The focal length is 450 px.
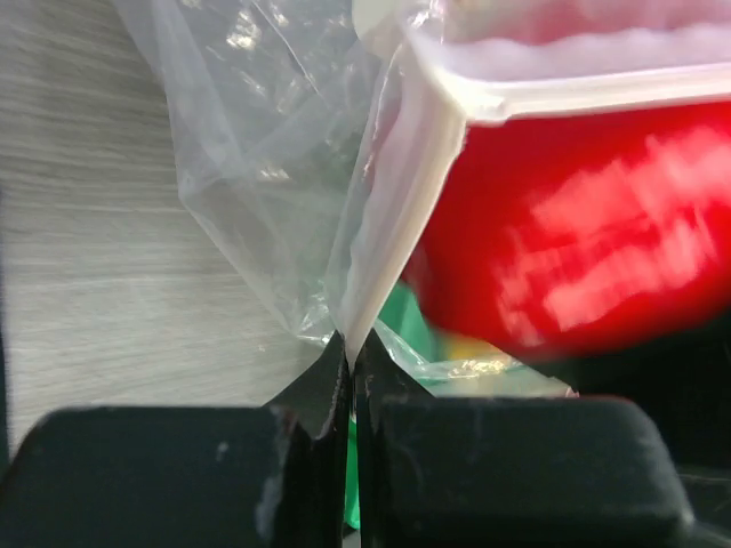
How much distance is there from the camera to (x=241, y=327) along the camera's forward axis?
0.28 metres

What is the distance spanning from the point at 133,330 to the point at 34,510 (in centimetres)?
22.9

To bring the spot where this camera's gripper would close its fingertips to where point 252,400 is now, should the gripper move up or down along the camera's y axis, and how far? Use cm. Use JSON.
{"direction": "down", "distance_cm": 6.5}

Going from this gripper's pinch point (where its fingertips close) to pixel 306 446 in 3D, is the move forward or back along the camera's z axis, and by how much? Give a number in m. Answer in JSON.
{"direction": "back", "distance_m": 0.107}

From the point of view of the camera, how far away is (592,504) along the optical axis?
0.098 feet

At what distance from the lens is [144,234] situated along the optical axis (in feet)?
0.74

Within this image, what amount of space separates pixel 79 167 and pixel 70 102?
0.089 ft

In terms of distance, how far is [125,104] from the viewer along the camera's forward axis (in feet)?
0.67

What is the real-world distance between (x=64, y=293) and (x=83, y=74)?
0.322 ft

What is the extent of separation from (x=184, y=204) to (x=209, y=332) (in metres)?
0.08

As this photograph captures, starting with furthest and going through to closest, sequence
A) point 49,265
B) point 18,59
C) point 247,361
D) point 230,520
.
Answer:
point 247,361, point 49,265, point 18,59, point 230,520

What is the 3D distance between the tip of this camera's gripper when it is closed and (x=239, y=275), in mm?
141

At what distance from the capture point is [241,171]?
0.25 meters

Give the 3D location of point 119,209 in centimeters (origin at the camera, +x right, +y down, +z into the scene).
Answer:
(-11.9, -3.2, 21.3)

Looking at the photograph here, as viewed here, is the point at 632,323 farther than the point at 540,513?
Yes

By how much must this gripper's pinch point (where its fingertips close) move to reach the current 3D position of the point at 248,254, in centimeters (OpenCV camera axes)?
(-6.7, -3.2, 11.8)

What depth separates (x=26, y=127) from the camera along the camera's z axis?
181mm

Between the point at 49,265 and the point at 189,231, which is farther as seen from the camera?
the point at 189,231

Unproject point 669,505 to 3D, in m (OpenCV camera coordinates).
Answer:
(0.020, 0.015, 0.030)

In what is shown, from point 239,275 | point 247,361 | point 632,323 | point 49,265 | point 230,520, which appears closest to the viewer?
point 230,520

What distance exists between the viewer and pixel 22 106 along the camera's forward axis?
0.18m

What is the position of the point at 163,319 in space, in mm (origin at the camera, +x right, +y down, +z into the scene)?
(-111, 23, 243)

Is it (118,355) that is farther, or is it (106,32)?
(118,355)

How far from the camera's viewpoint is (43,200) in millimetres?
192

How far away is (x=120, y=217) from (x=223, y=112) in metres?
0.07

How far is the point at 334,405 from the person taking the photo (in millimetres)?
81

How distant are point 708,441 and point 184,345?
0.789ft
